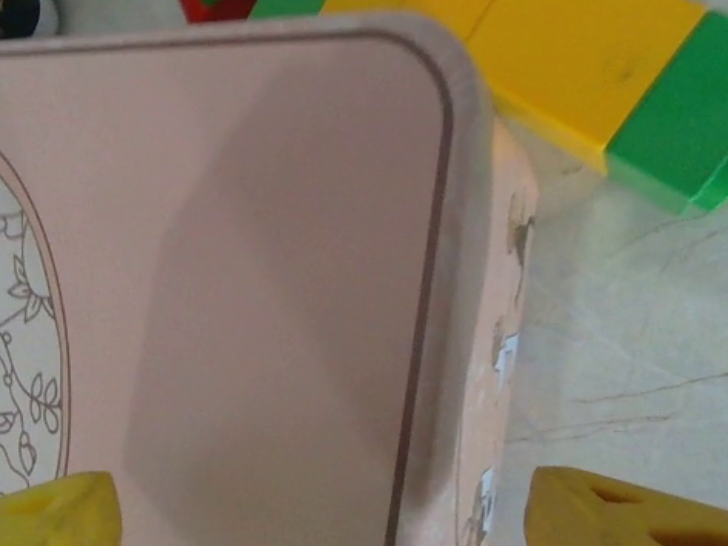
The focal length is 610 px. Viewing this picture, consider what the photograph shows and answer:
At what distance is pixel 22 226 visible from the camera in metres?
0.115

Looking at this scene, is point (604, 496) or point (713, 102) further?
point (713, 102)

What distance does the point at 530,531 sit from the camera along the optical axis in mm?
95

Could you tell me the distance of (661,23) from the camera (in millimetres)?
122

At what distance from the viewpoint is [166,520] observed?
0.328ft

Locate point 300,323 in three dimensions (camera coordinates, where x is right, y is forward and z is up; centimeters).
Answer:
(-1.0, 9.1, -0.8)

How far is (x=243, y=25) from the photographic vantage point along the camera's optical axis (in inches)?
3.79

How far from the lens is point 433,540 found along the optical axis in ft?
0.288

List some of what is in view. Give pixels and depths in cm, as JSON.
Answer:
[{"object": "toy blocks", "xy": [565, 11], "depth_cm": 12.9}]

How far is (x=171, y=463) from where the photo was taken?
0.100 metres

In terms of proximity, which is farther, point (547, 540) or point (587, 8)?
point (587, 8)

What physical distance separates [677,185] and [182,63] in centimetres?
9.5

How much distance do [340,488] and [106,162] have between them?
70 millimetres

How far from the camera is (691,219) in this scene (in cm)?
14.8

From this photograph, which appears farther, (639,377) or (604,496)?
(639,377)

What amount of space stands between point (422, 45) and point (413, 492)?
0.063 m

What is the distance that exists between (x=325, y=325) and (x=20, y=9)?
0.199 meters

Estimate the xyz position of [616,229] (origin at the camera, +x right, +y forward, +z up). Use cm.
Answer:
(6.2, 15.4, 1.1)
